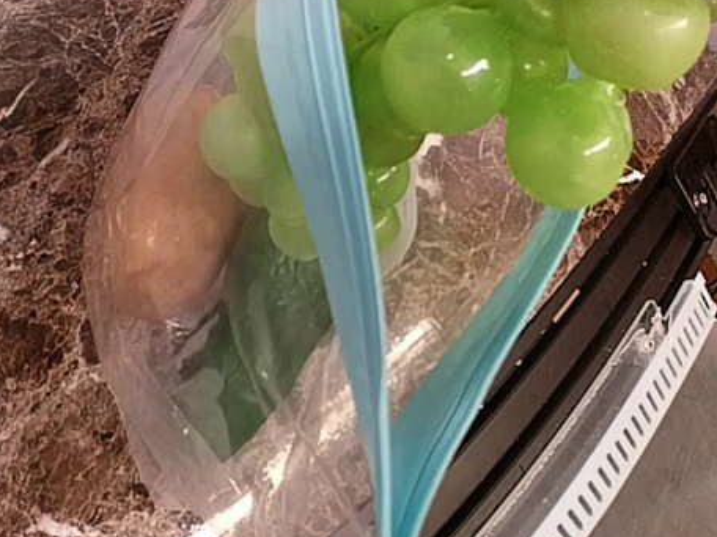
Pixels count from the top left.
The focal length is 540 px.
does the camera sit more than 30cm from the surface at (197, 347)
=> nope
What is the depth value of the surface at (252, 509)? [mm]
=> Somewhere near 207mm.
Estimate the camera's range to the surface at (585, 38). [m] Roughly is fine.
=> Looks like 0.06m.
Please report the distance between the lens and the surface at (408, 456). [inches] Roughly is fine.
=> The depth is 3in.
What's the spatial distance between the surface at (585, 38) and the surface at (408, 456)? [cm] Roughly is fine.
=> Approximately 6cm.
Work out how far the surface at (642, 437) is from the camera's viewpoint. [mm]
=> The surface at (642, 437) sits about 302mm away.
